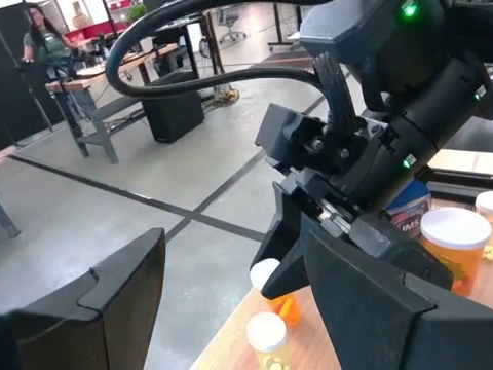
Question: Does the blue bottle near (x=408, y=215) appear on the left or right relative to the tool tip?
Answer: right

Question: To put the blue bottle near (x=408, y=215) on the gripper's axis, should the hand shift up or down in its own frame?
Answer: It's down in the gripper's frame.

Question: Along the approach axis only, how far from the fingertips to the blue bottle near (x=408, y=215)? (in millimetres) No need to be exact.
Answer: Around 167 millimetres to go.

